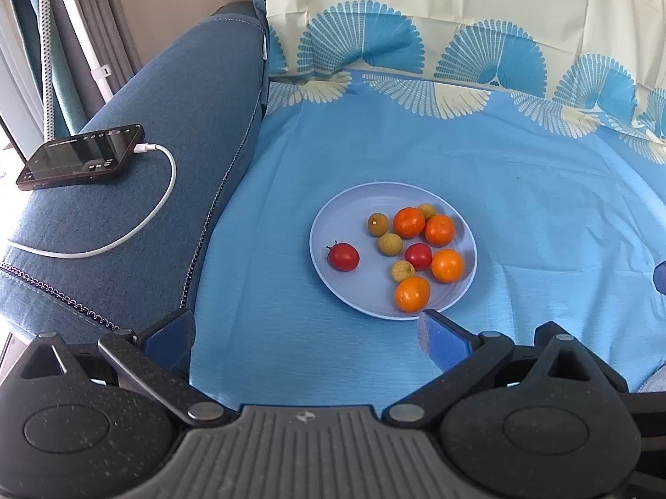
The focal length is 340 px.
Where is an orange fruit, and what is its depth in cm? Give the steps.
Position in the image: (413, 292)
Edges: (412, 276), (412, 312)
Apparent size = 312 - 276 = 36 px
Real size: about 3.6 cm
Distance = focal length * real size / apparent size = 340 * 3.6 / 36 = 34.0 cm
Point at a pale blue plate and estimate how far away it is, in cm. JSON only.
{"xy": [365, 288], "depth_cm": 36.3}
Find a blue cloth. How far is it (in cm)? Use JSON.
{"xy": [574, 222], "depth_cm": 39.8}
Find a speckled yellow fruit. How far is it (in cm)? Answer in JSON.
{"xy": [390, 242], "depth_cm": 38.1}
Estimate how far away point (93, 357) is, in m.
0.081
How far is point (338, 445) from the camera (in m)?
0.052
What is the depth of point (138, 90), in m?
0.388
